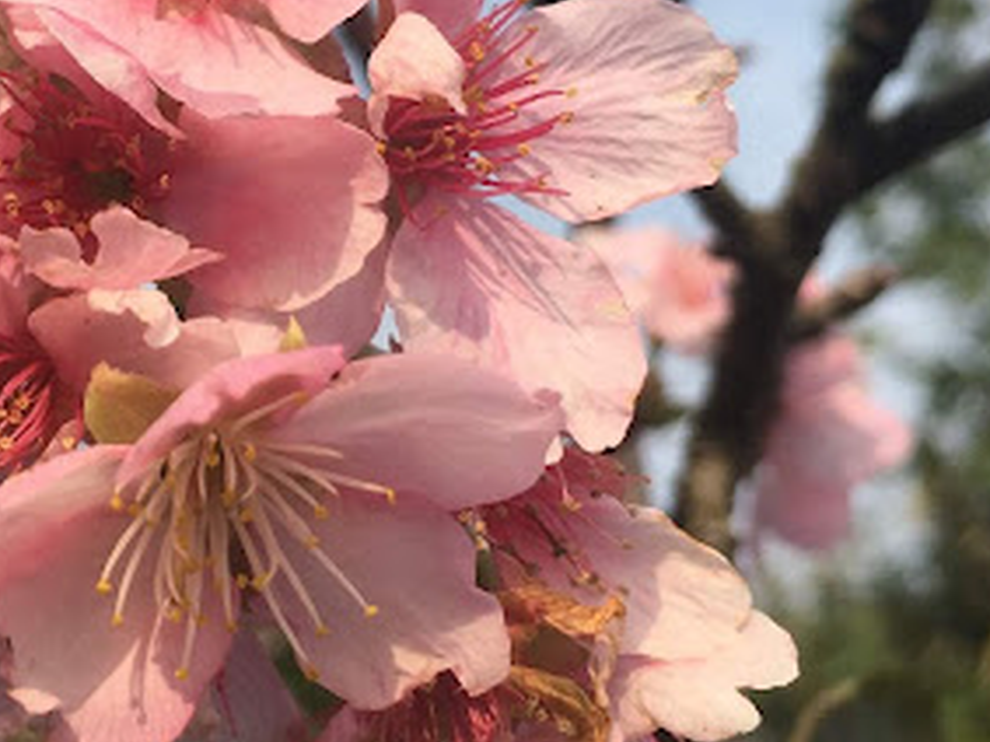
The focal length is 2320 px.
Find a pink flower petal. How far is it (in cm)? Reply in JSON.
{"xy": [432, 428], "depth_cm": 12.5}
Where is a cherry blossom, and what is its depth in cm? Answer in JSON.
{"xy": [236, 544], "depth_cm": 14.1}
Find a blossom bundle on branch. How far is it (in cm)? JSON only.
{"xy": [246, 281], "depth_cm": 13.0}
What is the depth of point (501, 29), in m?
0.147
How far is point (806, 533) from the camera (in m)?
0.216
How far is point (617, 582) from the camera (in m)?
0.135
